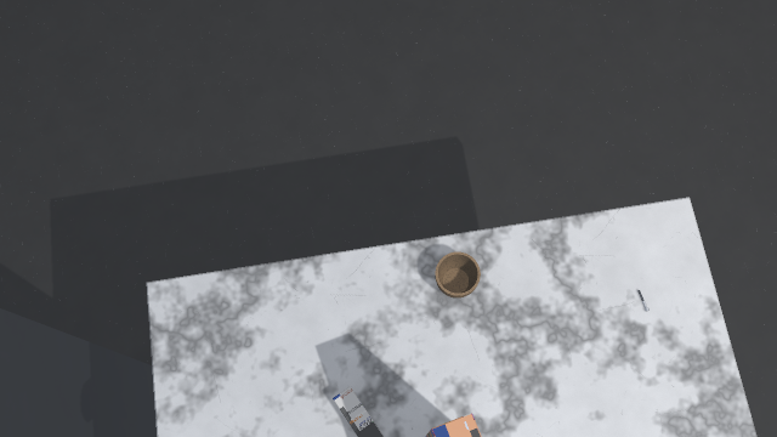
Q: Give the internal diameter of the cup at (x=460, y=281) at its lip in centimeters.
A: 4.3 cm.
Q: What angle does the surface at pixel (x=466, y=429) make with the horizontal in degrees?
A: 0°.
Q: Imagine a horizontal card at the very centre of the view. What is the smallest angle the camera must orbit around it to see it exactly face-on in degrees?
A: 17°.
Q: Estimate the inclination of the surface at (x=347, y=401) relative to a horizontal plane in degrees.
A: 0°.
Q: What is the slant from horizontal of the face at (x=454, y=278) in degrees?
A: 0°.
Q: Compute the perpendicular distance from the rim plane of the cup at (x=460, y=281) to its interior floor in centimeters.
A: 3.7 cm.
